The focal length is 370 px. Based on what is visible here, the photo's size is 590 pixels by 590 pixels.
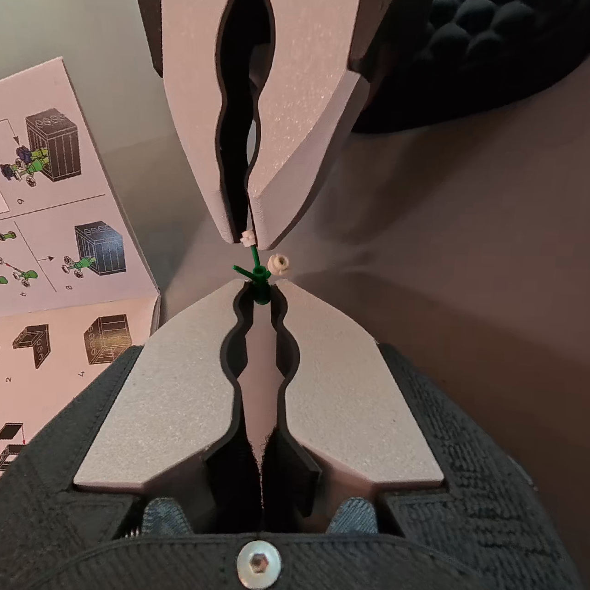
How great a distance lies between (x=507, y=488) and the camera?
65 millimetres

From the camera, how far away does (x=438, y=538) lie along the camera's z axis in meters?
0.06

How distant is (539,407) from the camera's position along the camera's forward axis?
126mm

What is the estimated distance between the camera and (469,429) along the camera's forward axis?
7.5 cm

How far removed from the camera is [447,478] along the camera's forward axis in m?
0.07

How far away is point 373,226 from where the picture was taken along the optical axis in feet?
0.54

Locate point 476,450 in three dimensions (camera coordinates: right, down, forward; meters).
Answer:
(0.033, 0.029, 0.071)

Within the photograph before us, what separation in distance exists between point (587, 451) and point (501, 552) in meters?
0.09

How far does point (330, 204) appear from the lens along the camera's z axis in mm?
174

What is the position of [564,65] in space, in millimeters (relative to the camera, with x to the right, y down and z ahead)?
(105, -91, 162)

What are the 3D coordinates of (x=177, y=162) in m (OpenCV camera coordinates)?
(-0.069, -0.076, 0.211)

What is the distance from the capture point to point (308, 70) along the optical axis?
97 millimetres

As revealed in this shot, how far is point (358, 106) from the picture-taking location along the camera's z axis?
0.10 metres

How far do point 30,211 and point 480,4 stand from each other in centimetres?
21.4
